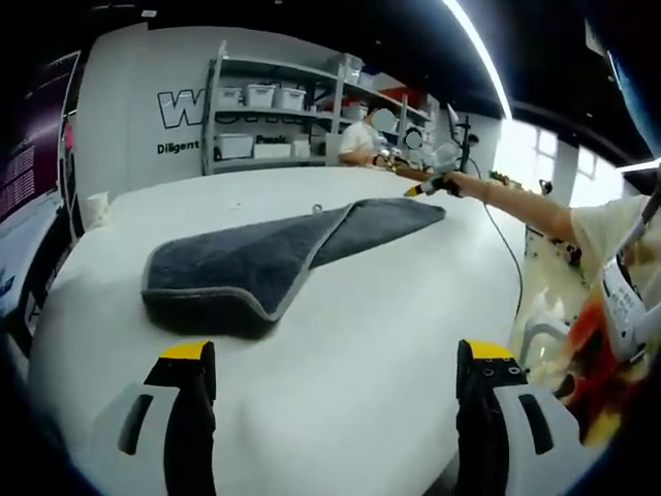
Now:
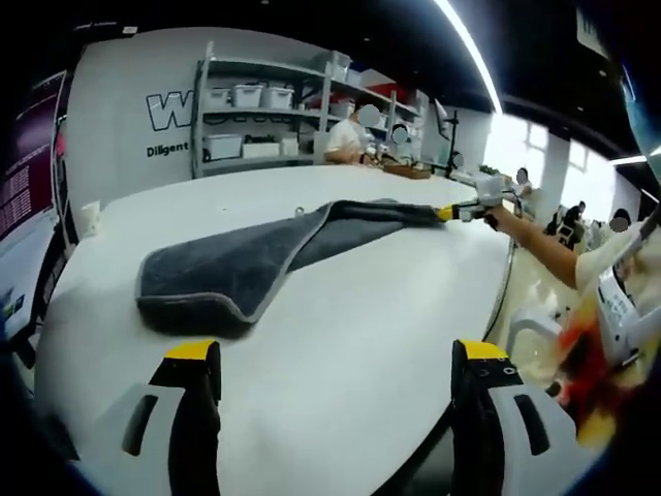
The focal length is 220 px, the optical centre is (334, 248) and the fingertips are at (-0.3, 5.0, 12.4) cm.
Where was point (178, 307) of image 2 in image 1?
[189, 302]
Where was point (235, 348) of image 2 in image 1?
[256, 348]
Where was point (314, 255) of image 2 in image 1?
[337, 252]
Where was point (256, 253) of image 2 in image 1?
[276, 248]
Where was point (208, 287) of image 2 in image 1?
[223, 282]
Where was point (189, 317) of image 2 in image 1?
[202, 313]
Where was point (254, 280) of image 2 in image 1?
[273, 276]
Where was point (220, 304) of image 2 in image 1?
[239, 300]
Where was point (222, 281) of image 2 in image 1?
[239, 276]
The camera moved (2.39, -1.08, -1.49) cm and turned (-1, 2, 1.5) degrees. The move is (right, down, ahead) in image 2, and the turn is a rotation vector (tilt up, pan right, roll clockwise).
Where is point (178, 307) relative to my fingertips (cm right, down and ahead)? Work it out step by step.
Same point in image 1: (189, 302)
Lens distortion: too large to triangulate
Depth by eye: about 19.0 cm
Right of the camera: about -17.3 cm
Down from the camera: about 6.5 cm
Offset = (right, down, depth) - fingertips = (-17.3, 6.5, 19.0) - (-0.3, 5.0, 12.4) = (-17.0, 1.5, 6.6) cm
Would the fingertips close on that exact spot? no
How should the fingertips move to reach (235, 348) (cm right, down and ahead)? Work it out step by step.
Same point in image 1: (256, 348)
Lens distortion: too large to triangulate
Depth by eye: about 18.6 cm
Right of the camera: about -9.8 cm
Down from the camera: about 10.0 cm
Offset = (right, down, depth) - fingertips = (-9.8, 10.0, 18.6) - (-0.3, 5.0, 12.4) = (-9.5, 5.0, 6.2) cm
Would the fingertips close on that exact spot? no
